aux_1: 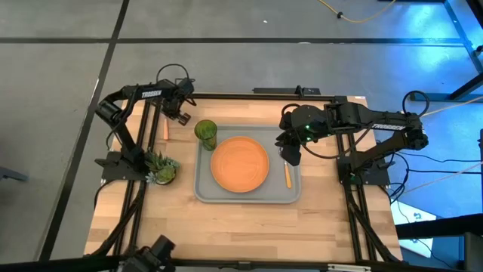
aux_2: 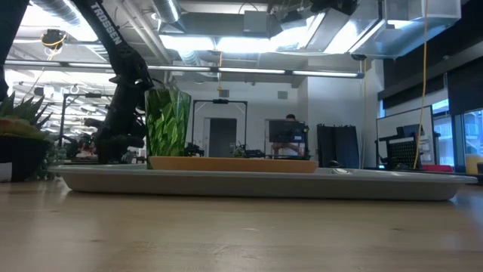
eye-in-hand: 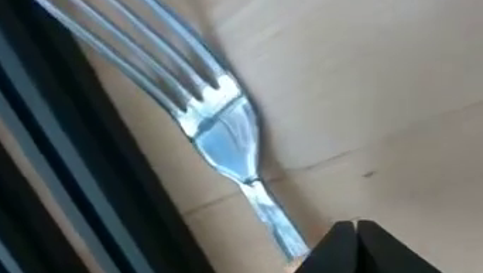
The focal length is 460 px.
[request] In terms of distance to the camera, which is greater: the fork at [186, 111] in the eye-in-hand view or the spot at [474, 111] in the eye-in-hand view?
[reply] fork at [186, 111] in the eye-in-hand view
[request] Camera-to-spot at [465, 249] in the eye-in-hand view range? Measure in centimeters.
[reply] 10.7
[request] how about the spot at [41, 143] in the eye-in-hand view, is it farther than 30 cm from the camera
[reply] No
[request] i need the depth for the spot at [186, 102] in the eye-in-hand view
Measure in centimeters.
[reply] 12.7
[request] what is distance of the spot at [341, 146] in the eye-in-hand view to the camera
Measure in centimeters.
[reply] 11.3
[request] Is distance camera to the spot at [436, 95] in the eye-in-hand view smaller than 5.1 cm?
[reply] No
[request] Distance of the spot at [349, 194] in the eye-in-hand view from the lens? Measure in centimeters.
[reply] 11.7
